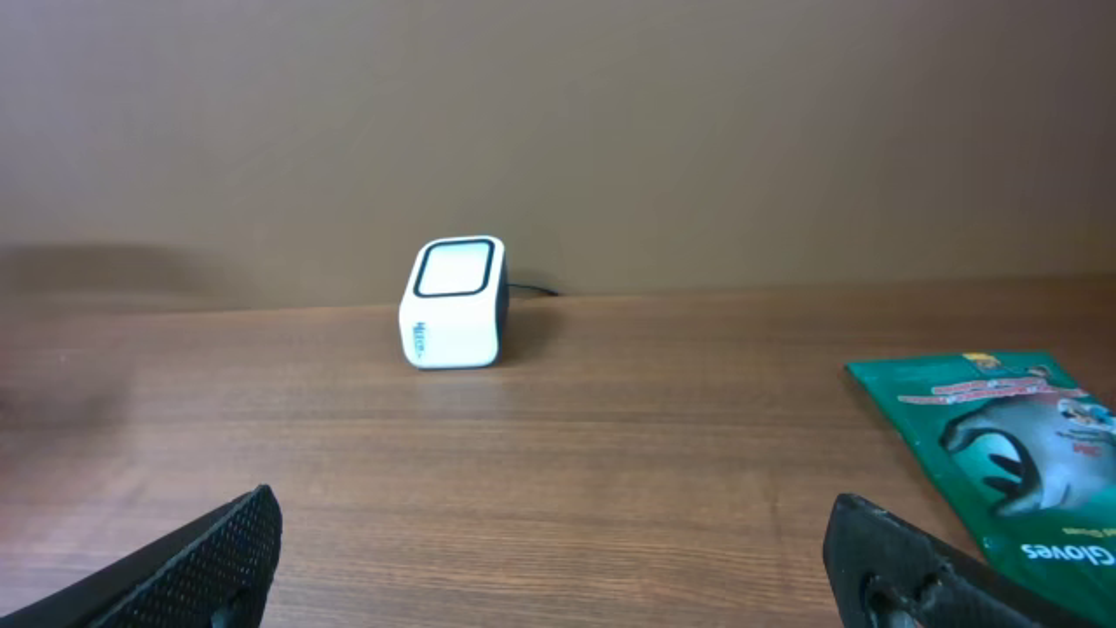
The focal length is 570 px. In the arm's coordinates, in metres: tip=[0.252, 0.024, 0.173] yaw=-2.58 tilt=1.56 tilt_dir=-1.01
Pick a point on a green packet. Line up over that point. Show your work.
Green packet: pixel (1008, 433)
Where the gripper would land: below the image
Error right in the image: about 0.264 m
Error up in the image: about 0.212 m
Image right, in the arm's axes = (cos(yaw), sin(yaw)) = (cos(-2.58), sin(-2.58)) = (-0.846, -0.533)
Image up, in the arm's axes = (-sin(yaw), cos(yaw)) = (0.533, -0.846)
Move = error right * image right + error up * image up = 0.264 * (-0.846, -0.533) + 0.212 * (0.533, -0.846) = (-0.110, -0.320) m
Target = tip + move = (0.252, 0.024) + (-0.110, -0.320) = (0.142, -0.296) m
Distance to move = sqrt((-0.110)^2 + (-0.320)^2) = 0.338 m
Lined up already (within 0.02 m)? 0.338 >= 0.02, so no
